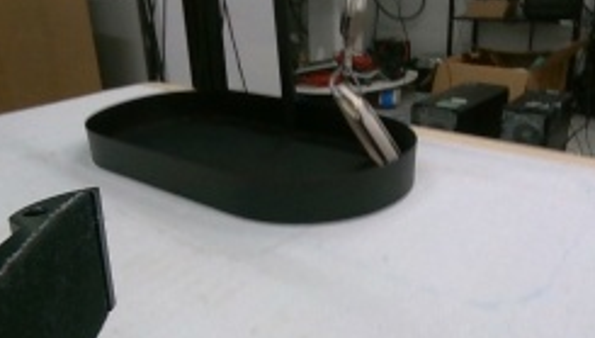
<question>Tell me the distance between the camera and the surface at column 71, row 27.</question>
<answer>About 193.8 centimeters</answer>
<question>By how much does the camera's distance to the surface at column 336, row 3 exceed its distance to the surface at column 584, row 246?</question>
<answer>About 274.9 centimeters</answer>
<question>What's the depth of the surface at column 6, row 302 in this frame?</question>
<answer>About 6.4 centimeters</answer>
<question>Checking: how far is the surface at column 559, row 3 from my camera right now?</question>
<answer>About 272.8 centimeters</answer>
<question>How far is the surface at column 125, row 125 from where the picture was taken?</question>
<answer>About 50.6 centimeters</answer>
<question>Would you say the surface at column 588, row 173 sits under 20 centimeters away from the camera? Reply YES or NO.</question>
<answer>NO</answer>
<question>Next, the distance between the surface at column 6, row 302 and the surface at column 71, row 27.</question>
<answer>About 209.9 centimeters</answer>
